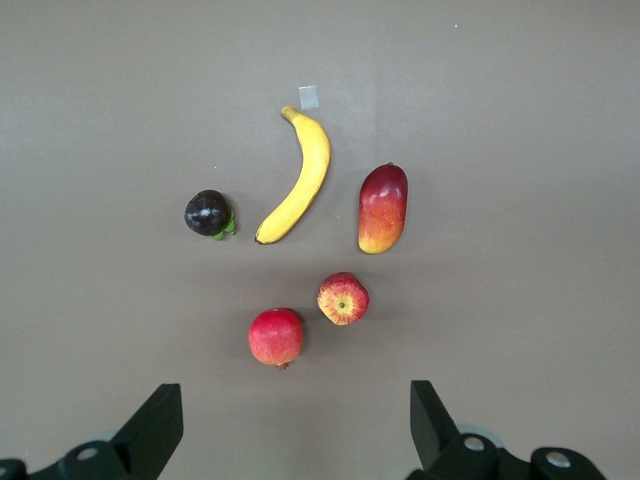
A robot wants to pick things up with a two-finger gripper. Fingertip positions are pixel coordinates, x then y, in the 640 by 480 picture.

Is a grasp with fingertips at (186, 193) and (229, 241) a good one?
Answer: Yes

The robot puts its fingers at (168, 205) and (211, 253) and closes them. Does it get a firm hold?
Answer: No

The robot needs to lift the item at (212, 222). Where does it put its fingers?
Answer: [[201, 183], [225, 242]]

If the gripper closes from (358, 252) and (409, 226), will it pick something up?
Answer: Yes

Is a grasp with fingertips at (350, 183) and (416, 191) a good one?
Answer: Yes

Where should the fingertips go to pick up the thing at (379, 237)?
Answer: [[351, 208], [412, 208]]

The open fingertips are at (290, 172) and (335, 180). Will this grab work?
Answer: Yes

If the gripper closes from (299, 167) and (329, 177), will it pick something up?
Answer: Yes

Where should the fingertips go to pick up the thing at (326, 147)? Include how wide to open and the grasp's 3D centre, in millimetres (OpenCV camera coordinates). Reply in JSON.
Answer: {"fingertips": [[289, 179], [329, 188]], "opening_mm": 58, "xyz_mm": [-19, -83, 537]}

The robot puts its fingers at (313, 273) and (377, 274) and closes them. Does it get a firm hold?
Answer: No

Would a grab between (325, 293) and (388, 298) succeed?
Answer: No

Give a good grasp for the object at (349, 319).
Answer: [[310, 297], [375, 292]]

